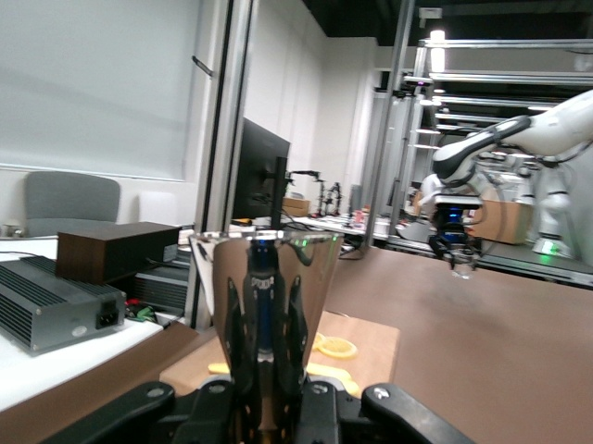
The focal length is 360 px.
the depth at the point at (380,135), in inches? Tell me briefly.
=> The estimated depth of the point at (380,135) from the camera is 63.6 in.
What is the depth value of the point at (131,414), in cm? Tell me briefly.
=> In camera coordinates, the point at (131,414) has a depth of 10.2 cm.
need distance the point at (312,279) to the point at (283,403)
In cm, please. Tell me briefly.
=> Between the point at (312,279) and the point at (283,403), the distance is 3.8 cm.
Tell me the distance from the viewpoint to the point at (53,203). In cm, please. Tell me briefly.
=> Seen from the camera, the point at (53,203) lies at a depth of 189.1 cm.
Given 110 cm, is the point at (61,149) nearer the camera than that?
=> No
